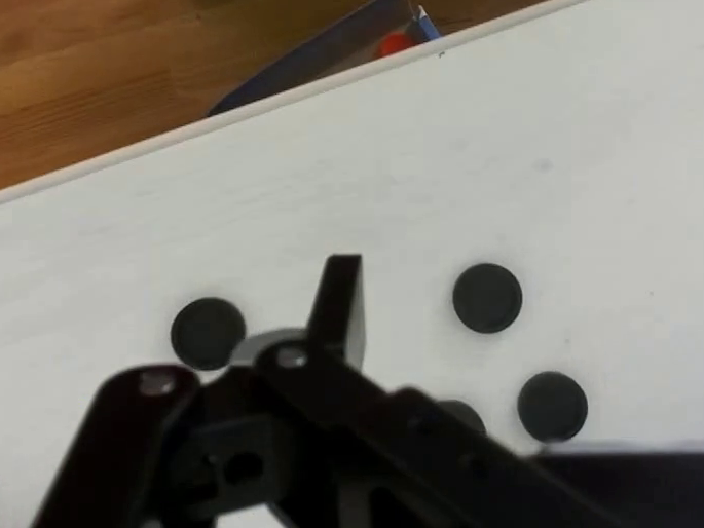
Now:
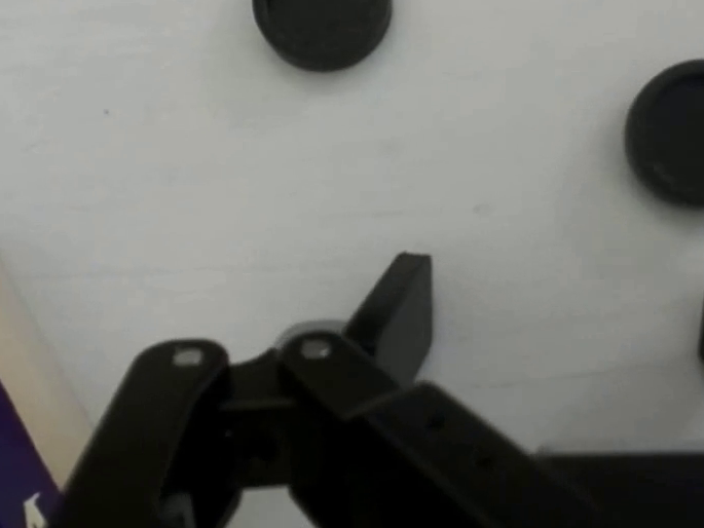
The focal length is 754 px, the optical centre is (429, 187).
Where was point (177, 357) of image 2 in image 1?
on the gripper
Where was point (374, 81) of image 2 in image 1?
hidden
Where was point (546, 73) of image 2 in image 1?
hidden
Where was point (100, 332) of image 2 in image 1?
hidden
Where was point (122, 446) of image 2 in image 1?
on the gripper
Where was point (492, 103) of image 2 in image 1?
hidden
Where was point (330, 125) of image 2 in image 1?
hidden
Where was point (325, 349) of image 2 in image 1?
on the gripper
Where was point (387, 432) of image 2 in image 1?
on the gripper
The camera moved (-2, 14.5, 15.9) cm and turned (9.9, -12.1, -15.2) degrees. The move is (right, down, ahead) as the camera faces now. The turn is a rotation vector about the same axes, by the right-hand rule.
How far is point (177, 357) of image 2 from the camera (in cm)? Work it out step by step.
Match in image 1: it moves with the camera, so can't triangulate
Depth ≈ 11.5 cm
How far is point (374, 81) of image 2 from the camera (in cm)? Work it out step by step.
Match in image 1: hidden, so can't triangulate
Depth ≈ 17.3 cm
